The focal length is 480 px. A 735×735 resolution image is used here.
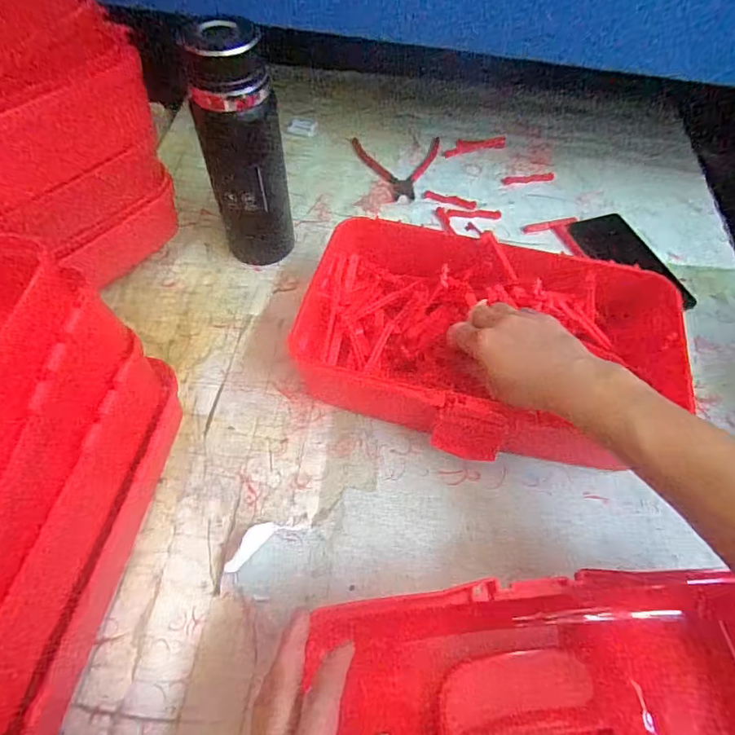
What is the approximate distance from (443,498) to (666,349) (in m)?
0.250

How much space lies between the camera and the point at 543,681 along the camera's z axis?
0.368m

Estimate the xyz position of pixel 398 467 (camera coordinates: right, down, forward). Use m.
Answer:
(0.030, 0.095, 0.459)

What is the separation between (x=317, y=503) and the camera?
439mm

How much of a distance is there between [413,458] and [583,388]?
18.4cm

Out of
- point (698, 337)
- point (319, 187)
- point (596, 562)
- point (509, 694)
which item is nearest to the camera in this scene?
point (509, 694)

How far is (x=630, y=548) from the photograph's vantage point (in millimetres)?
429

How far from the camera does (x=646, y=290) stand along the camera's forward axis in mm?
466

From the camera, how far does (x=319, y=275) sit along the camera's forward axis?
0.488m

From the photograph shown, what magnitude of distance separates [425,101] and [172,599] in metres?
0.726

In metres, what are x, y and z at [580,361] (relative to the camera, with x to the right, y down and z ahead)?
(0.155, -0.004, 0.348)

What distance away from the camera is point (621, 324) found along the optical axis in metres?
0.481

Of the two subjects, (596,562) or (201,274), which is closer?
(596,562)

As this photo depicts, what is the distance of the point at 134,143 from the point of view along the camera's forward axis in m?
0.461

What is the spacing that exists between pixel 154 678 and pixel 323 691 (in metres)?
0.167

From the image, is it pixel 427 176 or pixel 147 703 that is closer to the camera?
pixel 147 703

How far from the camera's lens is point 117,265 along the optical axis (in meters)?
0.518

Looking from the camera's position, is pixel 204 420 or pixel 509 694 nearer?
pixel 509 694

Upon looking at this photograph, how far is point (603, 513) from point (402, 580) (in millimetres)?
198

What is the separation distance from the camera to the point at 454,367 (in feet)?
1.478

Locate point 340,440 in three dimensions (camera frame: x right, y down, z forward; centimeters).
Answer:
(-2.7, 7.2, 47.2)

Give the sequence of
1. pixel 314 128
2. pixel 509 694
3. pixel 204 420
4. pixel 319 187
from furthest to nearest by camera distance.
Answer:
pixel 314 128, pixel 319 187, pixel 204 420, pixel 509 694

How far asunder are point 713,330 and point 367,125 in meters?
0.550
